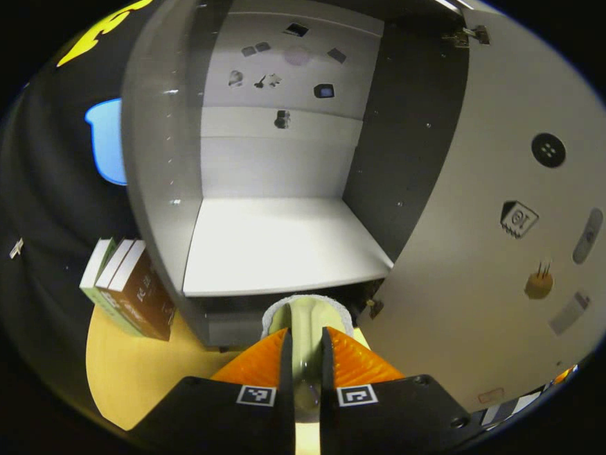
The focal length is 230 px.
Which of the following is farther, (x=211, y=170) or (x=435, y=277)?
(x=211, y=170)

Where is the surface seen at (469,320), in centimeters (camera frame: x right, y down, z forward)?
(21.7, 13.7, 20.4)

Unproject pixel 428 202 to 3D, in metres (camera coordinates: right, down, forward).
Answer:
(0.182, -0.040, 0.284)

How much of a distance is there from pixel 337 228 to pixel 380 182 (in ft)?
0.475

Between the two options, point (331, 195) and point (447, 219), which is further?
point (331, 195)

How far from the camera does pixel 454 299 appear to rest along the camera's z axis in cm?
23.5

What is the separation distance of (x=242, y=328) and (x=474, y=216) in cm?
46.3

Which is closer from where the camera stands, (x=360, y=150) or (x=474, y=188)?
(x=474, y=188)

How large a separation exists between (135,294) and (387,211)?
55.2cm

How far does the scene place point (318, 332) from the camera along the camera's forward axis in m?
0.127

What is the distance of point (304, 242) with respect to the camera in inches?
16.59

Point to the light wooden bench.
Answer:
(140,376)

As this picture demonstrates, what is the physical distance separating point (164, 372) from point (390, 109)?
33.34 inches

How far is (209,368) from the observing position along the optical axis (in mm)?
402

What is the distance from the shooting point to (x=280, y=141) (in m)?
0.451

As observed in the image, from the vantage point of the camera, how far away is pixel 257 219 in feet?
1.495

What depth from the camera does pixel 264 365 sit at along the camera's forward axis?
87mm

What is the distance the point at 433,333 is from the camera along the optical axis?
0.861 ft
